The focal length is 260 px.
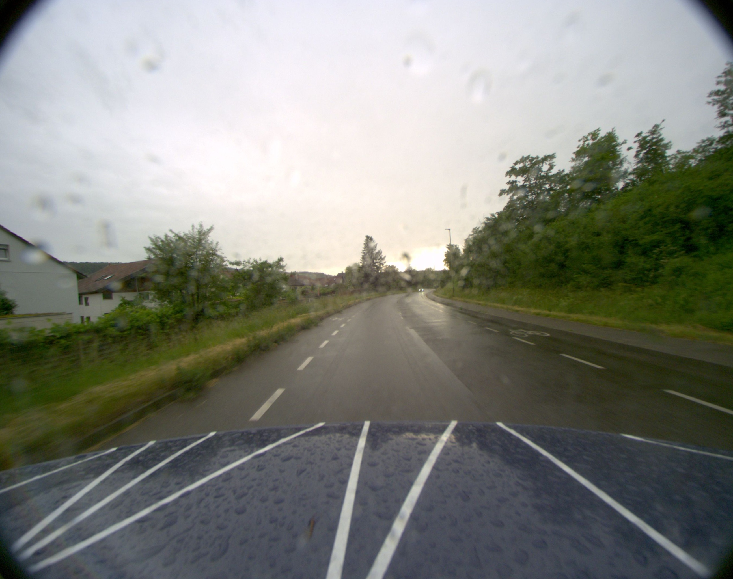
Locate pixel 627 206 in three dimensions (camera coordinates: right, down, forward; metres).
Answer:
(11.99, -3.96, 11.91)

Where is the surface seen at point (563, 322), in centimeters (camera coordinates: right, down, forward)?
(736, 114, 967)

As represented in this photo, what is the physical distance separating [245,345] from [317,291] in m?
52.4

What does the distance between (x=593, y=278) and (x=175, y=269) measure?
20163mm

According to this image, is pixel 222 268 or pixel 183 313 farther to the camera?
pixel 222 268

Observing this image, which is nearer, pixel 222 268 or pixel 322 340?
pixel 322 340

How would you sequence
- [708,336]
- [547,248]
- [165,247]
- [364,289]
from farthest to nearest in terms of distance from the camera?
[364,289]
[547,248]
[165,247]
[708,336]

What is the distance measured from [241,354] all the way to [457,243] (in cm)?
5694

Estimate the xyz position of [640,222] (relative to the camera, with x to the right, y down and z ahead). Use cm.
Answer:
(1160, -298, 1096)

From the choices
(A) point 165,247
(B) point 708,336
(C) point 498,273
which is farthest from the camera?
(C) point 498,273

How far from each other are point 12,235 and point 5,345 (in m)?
18.7

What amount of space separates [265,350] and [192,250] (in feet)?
33.1

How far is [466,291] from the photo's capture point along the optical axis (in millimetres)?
26628

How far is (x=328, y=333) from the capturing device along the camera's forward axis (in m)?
10.2

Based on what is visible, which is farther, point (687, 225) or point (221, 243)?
point (221, 243)

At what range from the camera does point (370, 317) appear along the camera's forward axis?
1515 cm

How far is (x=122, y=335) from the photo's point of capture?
9832 millimetres

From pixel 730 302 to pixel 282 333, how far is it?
1226cm

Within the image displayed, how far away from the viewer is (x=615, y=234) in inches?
441

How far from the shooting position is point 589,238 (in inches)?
506

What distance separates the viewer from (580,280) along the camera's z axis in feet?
39.7

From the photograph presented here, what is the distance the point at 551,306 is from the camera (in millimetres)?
12678

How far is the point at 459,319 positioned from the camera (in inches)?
516
